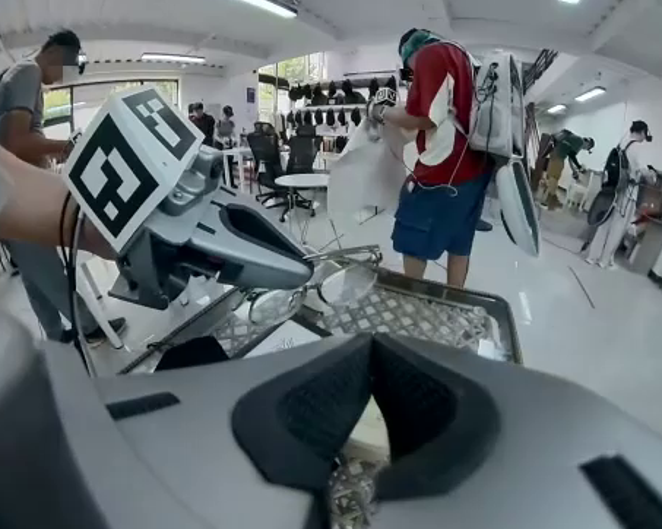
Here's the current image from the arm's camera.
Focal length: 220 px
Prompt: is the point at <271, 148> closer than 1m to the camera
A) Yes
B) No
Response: B

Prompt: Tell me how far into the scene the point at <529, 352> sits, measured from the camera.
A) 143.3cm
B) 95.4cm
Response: B

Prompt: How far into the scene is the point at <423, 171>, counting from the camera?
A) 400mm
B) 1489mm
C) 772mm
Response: C

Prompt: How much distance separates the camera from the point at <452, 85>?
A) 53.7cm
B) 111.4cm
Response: A

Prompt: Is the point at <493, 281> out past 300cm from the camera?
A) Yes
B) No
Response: B

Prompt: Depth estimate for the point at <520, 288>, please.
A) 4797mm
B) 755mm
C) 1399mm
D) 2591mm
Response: C

